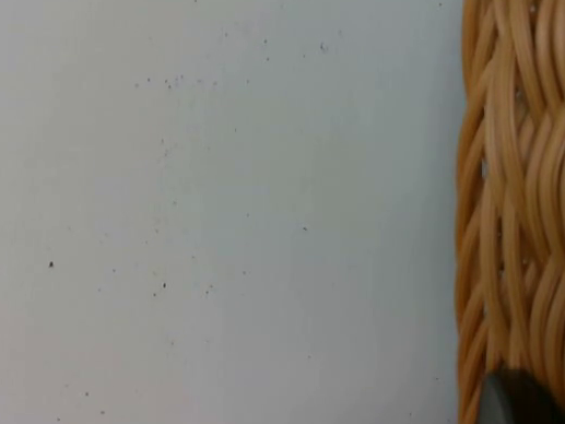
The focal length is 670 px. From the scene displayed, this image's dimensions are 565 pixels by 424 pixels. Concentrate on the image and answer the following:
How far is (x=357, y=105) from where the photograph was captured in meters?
0.24

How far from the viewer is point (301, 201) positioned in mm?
226

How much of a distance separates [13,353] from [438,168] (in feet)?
0.53

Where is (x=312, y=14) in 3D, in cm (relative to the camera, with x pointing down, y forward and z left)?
(-6.6, 22.5, -1.0)

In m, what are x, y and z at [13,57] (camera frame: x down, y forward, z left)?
(-0.040, 0.179, 0.070)

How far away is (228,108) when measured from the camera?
0.693 ft

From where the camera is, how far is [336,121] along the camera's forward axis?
0.23 meters

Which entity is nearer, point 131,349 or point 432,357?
point 131,349

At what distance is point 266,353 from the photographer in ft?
0.72

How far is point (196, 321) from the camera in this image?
0.21m

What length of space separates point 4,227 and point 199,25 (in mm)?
81

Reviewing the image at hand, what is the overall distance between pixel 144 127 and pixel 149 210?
24 mm

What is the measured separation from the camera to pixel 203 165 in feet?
0.68

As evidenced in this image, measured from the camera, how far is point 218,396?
8.34 inches

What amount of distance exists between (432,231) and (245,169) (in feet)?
0.27

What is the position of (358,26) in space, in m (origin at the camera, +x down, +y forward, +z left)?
(-0.065, 0.236, -0.027)

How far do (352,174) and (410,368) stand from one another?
0.08 metres

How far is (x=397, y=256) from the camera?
24.8 centimetres

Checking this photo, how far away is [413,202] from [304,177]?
5.0 centimetres

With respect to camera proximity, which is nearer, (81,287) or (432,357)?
(81,287)
